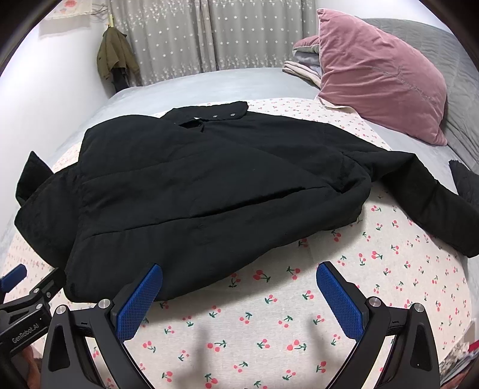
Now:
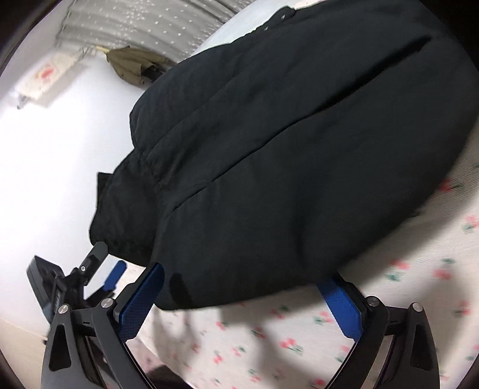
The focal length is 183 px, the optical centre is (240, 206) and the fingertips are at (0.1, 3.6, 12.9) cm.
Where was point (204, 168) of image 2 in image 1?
[120, 218]
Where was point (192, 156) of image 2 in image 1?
[115, 203]
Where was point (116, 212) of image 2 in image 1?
[46, 211]
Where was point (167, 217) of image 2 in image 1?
[86, 237]
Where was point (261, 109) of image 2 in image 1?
[167, 199]
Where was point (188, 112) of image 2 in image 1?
[125, 169]
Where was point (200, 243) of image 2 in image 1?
[106, 264]
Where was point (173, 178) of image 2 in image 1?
[96, 211]
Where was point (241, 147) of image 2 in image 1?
[146, 218]
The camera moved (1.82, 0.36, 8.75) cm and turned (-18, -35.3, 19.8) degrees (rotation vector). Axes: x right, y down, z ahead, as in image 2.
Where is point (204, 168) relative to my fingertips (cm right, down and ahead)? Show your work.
Match in image 1: (120, 218)
Lens distortion: too large to triangulate
Estimated depth ≈ 14.3 cm
Right of the camera ≈ -2.9 cm
Down from the camera ≈ -3.1 cm
Offset = (right, down, depth) - fingertips = (-2.9, -3.1, 14.3) - (0.1, 3.6, 12.9) = (-3.0, -6.7, 1.4) cm
If I closed now, would that point be between the fingertips? no
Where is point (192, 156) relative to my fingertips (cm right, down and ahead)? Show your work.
Match in image 1: (115, 203)
Lens distortion: too large to triangulate
Estimated depth ≈ 15.7 cm
Right of the camera ≈ -4.4 cm
Down from the camera ≈ -4.6 cm
Offset = (right, down, depth) - fingertips = (-4.4, -4.6, 15.7) - (0.1, 3.6, 12.9) = (-4.5, -8.2, 2.8) cm
If I closed now, would that point be between the fingertips? no
